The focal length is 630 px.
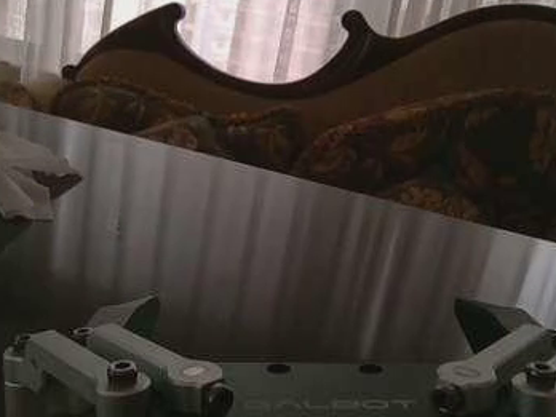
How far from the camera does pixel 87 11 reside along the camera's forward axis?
100.07 inches

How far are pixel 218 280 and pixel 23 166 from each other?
0.627 feet

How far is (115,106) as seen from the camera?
1.69 meters

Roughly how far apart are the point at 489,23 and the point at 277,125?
633mm

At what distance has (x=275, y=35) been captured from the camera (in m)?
2.38

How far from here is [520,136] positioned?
143.8 centimetres

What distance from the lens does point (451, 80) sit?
1.66m

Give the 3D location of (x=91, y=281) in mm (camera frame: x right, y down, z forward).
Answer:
(-105, 41, 355)

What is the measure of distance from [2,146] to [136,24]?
1538 mm

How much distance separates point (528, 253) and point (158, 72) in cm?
152.5

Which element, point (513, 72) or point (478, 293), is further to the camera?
point (513, 72)

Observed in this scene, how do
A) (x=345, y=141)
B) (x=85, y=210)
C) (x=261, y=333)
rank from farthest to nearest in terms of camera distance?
(x=345, y=141) > (x=85, y=210) > (x=261, y=333)

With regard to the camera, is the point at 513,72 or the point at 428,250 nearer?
the point at 428,250

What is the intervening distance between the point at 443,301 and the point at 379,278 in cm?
4.4

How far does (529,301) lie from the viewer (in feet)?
1.45

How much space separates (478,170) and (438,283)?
1.09 meters

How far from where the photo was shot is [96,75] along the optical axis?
190.5cm

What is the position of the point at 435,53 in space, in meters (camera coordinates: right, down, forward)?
(0.433, -0.427, 1.687)

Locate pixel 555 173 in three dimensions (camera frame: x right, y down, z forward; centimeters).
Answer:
(63.3, -8.1, 141.5)

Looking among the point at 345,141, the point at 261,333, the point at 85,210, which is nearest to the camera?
the point at 261,333

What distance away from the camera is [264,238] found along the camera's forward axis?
1.517 feet

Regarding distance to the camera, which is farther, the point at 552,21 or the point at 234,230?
the point at 552,21

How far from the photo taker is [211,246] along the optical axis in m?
0.43
